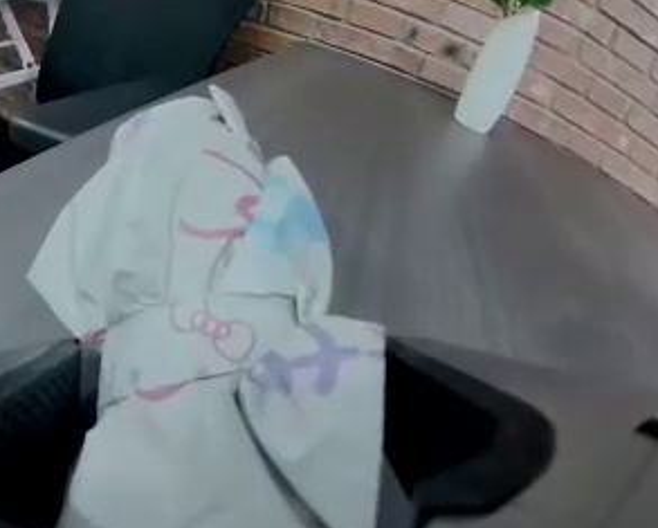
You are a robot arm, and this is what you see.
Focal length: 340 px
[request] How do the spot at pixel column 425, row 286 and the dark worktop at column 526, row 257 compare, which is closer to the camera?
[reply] spot at pixel column 425, row 286
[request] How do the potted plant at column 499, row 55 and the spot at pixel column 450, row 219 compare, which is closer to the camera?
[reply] spot at pixel column 450, row 219
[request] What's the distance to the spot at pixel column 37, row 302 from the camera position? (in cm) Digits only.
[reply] 10.4
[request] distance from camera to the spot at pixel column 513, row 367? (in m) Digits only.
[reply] 0.095
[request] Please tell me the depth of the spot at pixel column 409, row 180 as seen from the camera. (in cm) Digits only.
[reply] 29.7
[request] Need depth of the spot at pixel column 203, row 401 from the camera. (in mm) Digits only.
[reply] 84
